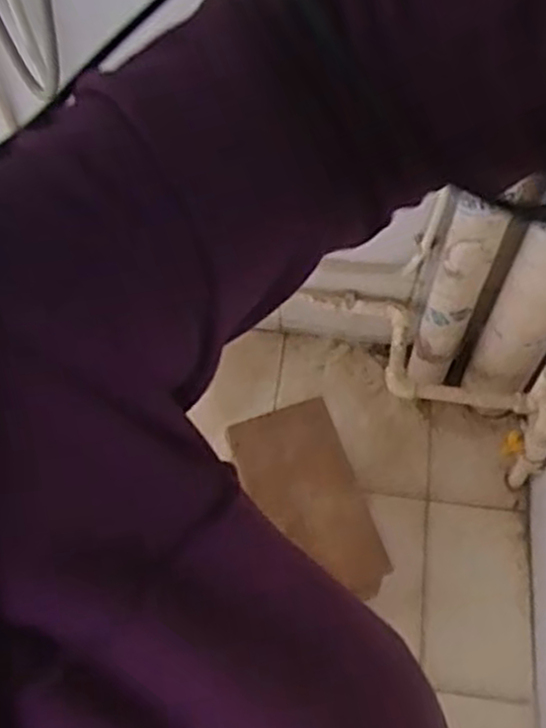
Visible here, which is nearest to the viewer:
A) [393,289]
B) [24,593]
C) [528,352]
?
[24,593]

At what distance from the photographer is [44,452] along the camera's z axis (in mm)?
205

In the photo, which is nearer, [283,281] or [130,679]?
[130,679]

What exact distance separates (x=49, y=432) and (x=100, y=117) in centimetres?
9.8

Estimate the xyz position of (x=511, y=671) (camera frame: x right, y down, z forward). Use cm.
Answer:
(39.4, 49.8, 135.9)

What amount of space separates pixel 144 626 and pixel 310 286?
1232 mm

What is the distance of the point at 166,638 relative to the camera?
227 millimetres

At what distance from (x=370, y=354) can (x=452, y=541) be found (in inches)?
15.75

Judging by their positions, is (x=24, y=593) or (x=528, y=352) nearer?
(x=24, y=593)

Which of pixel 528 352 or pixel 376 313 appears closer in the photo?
pixel 528 352

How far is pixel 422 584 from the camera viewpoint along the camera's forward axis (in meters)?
1.443

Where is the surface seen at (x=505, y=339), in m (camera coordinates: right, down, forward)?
(0.385, -0.043, 1.294)

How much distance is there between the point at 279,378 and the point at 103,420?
142.1cm

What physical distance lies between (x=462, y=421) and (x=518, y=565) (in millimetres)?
274

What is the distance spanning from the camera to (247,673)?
0.818 feet

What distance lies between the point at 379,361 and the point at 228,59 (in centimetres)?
142.7

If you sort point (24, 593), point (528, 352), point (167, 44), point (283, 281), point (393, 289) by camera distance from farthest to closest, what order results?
point (393, 289) > point (528, 352) > point (283, 281) > point (167, 44) > point (24, 593)

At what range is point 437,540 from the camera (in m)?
1.476

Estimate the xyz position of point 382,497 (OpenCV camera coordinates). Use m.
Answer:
(0.207, 0.246, 1.511)

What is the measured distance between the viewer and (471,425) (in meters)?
1.537

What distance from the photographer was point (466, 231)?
3.571ft

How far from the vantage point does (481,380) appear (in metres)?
1.473

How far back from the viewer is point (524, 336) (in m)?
1.269
